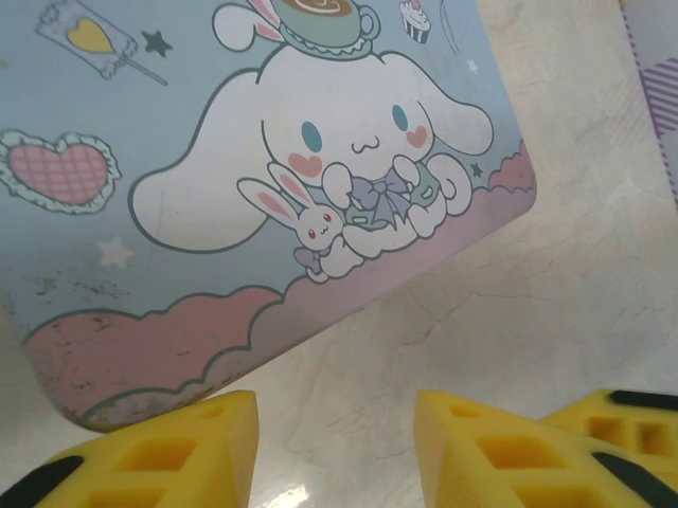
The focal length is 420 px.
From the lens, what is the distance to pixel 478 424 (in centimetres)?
7.2

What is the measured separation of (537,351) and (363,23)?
240mm

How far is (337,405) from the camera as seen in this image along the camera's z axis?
18.5 cm

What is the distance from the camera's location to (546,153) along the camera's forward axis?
33.0 cm

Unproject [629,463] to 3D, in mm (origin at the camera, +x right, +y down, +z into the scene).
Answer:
(44, 31, 61)

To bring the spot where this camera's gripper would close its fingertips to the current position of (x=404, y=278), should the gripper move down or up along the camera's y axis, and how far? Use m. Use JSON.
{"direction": "up", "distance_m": 0.028}

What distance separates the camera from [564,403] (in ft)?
0.933

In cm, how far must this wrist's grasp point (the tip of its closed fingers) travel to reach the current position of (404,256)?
4.8

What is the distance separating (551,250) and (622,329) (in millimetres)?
117

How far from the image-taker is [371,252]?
0.113 metres

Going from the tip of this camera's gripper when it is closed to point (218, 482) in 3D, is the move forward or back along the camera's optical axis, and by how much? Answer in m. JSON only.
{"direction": "back", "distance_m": 0.028}

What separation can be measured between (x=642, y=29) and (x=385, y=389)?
0.617 meters

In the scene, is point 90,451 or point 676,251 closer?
point 90,451

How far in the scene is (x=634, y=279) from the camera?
0.383m

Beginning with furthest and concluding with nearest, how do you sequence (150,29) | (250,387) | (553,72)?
(553,72), (250,387), (150,29)

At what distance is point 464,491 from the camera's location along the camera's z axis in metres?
0.062

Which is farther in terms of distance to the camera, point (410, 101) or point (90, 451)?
point (410, 101)

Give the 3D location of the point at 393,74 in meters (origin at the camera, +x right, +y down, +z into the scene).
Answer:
(0.019, -0.056, 0.128)

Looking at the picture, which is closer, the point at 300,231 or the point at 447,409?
the point at 447,409

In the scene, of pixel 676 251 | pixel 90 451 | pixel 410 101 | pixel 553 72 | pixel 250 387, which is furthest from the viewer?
pixel 676 251

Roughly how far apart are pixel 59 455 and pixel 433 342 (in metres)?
0.188

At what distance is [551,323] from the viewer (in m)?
0.292

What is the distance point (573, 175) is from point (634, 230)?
0.112 m

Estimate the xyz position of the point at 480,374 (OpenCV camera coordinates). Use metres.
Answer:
(0.086, 0.069, 0.242)

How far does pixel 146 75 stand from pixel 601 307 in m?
0.369

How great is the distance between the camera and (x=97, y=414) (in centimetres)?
7.3

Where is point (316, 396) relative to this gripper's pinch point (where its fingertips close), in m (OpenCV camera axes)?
(-0.008, 0.026, 0.087)
